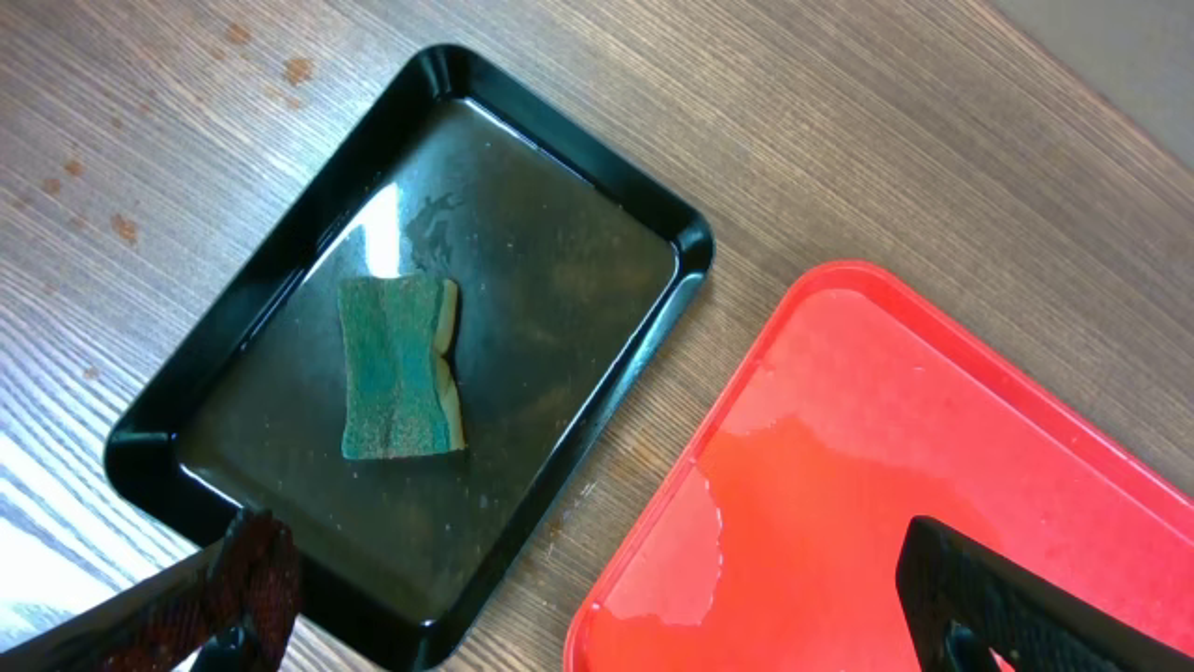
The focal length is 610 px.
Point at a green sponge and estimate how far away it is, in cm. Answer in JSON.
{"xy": [396, 310], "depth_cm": 30.3}
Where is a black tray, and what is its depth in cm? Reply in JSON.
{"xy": [573, 251], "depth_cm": 34.4}
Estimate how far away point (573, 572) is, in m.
0.331
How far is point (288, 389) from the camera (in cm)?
31.8
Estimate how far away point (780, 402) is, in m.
0.353
